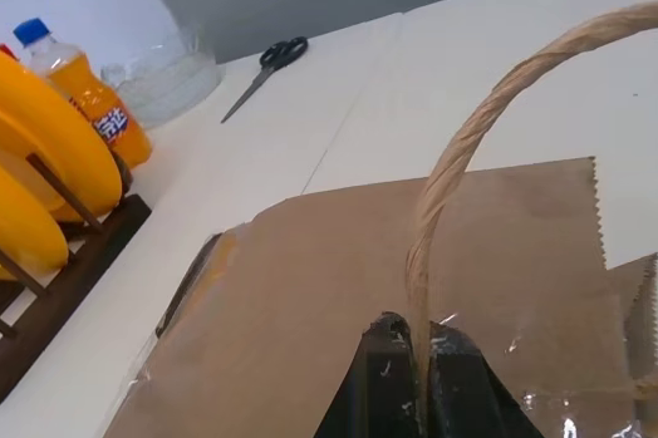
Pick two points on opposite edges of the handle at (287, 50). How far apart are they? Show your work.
True size ≈ 6.6 cm
Opposite edges: (260, 65), (307, 41)
Size in the image = √((307 - 260)² + (65 - 41)²) = 53 px
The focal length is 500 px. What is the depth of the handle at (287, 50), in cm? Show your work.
Depth = focal length · true size / size in the image = 500 · 6.6 / 53 = 62.3 cm
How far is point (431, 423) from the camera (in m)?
0.069
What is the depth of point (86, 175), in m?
0.401
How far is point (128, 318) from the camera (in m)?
0.344
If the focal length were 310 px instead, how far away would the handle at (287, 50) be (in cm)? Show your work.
Depth = focal length · true size / size in the image = 310 · 6.6 / 53 = 38.6 cm
